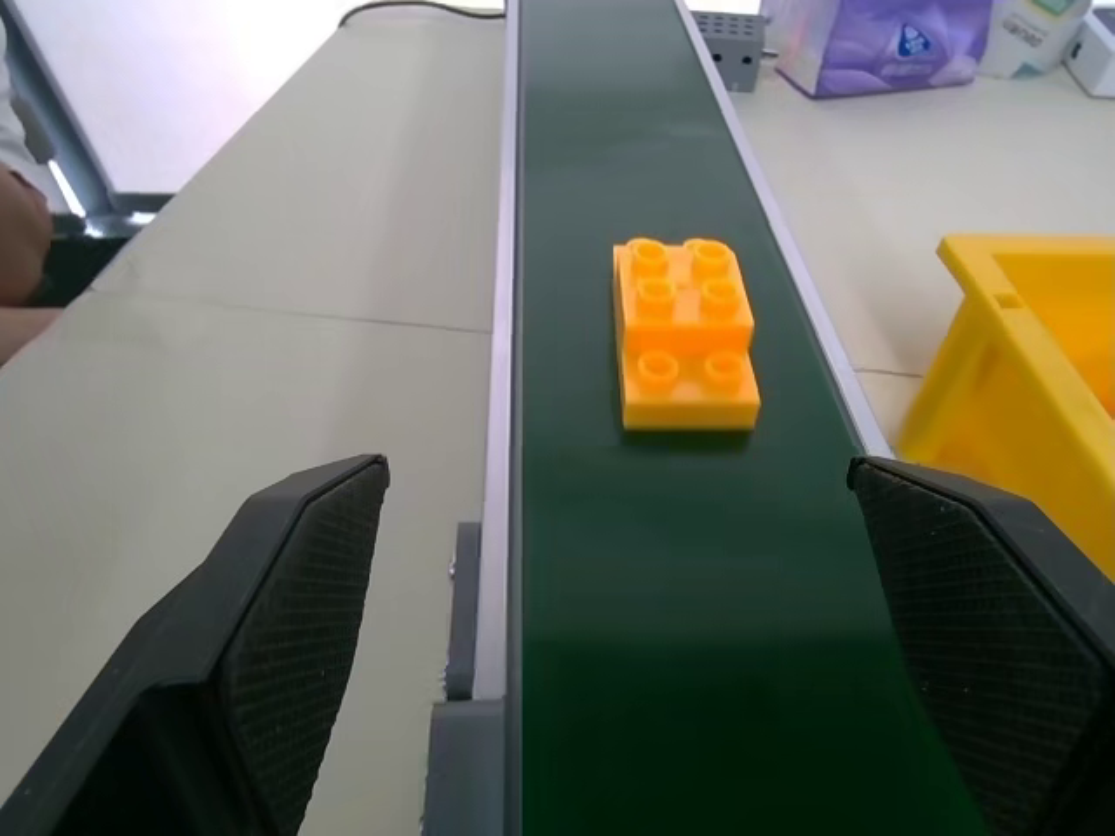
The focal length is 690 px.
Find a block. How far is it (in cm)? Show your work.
Location: (685, 331)
Opposite edges: (618, 338), (752, 331)
Apparent span = sqrt((752 - 618)^2 + (338 - 331)^2) = 134 px
Physical span ≈ 3.0 cm
Depth = focal length * physical span / apparent span = 690 * 3.0 / 134 = 15.4 cm
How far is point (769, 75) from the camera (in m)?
0.47
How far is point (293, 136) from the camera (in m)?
0.41
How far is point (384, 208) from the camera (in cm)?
35.3
